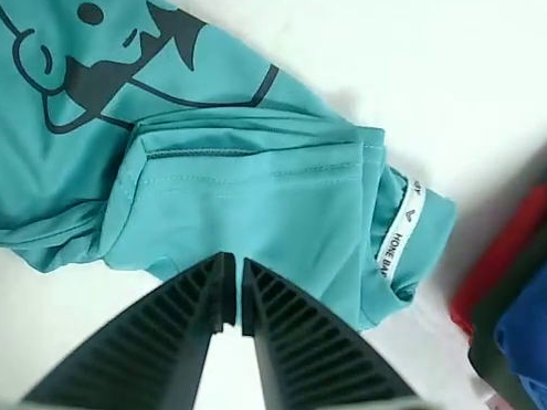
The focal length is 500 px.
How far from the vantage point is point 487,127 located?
25.8cm

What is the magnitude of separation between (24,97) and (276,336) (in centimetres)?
17.6

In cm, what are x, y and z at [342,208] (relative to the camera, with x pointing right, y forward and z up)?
(3.2, 23.3, -0.2)

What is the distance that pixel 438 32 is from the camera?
24.7 centimetres

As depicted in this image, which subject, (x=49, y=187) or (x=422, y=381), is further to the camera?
(x=422, y=381)

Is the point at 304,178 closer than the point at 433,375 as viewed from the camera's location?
Yes

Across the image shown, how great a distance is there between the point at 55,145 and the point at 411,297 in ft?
0.592

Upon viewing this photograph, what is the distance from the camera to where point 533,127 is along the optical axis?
26.2 cm

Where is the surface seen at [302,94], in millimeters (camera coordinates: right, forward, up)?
(14, 235, 52)

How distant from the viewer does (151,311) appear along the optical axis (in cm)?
10.6

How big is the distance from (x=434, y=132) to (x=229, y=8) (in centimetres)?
11.8

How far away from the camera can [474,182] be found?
0.262 m

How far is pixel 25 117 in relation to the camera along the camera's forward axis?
21.6cm

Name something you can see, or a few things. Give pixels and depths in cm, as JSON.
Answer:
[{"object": "small white label", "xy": [405, 227], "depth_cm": 24.0}, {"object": "dark cartoon drawing", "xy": [86, 54], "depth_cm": 21.6}]

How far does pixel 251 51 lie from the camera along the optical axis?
0.228 meters

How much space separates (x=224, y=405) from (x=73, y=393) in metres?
0.191

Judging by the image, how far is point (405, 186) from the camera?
24.1 centimetres
